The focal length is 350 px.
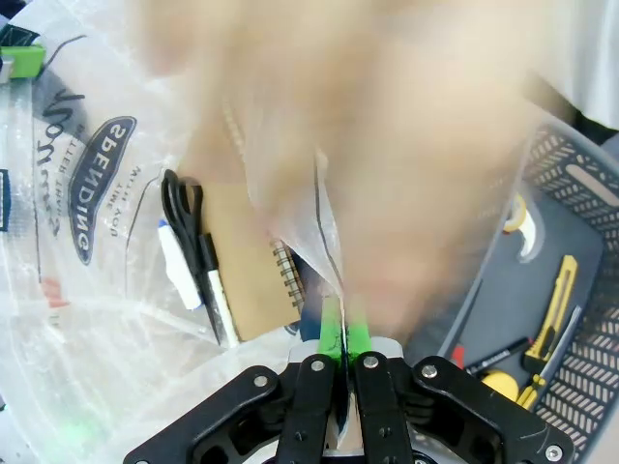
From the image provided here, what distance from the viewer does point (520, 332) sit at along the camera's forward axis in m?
0.320

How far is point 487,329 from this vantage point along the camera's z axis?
0.321 m

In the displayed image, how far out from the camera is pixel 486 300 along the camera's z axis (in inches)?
12.77

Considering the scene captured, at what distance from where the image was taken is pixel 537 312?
0.321m

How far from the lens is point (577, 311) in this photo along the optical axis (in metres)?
0.315

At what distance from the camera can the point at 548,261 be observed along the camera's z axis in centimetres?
32.2

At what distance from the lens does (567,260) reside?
31.7 cm
